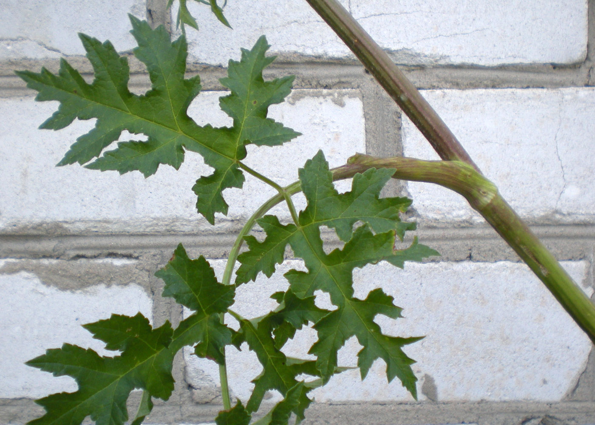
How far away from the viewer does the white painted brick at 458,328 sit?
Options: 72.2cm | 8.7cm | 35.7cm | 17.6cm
35.7cm
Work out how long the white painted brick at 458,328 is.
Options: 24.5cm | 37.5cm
24.5cm
